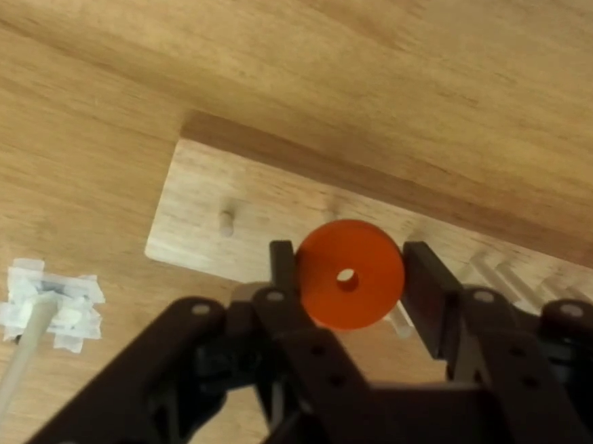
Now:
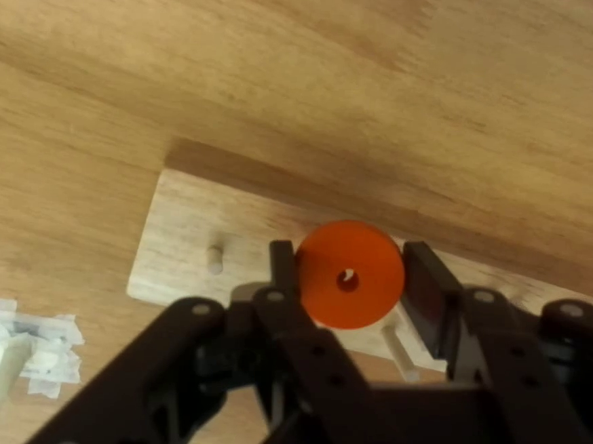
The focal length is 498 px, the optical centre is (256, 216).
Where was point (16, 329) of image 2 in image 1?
[43, 287]
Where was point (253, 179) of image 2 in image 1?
[262, 150]
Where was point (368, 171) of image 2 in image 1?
[369, 143]
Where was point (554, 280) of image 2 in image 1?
[542, 249]
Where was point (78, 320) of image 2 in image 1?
[100, 280]
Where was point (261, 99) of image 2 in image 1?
[270, 76]
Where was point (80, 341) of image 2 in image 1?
[101, 299]
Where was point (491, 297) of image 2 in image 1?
on the gripper
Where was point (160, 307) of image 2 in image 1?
[175, 269]
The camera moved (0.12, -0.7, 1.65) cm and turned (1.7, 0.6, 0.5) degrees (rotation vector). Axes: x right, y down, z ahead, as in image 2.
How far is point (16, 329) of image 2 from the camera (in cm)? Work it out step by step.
Match in image 1: (43, 287)
Lens distortion: small
With the camera's turn undone = (43, 287) rotated by (-1.7, -0.6, -0.5) degrees = (36, 304)
Parallax in y = 304 - 329 = -25 px
Pixels from centre = 304 - 216 = 88 px
Depth = (focal length · move down - pixels from centre · move ahead) / parallax = (498 · (-0.7) - 88 · 1.65) / (-25) = (-348.6 - 145.2) / (-25) = -493.8 / (-25) = 19.8 cm
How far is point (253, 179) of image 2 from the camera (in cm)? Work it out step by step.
Match in image 1: (262, 150)
Lens distortion: small
With the camera's turn undone = (262, 150) rotated by (-1.7, -0.6, -0.5) degrees = (256, 165)
Parallax in y = 165 - 179 = -14 px
Pixels from centre = 165 - 216 = -51 px
Depth = (focal length · move down - pixels from centre · move ahead) / parallax = (498 · (-0.7) - (-51) · 1.65) / (-14) = (-348.6 - (-84.15)) / (-14) = -264.45 / (-14) = 18.9 cm
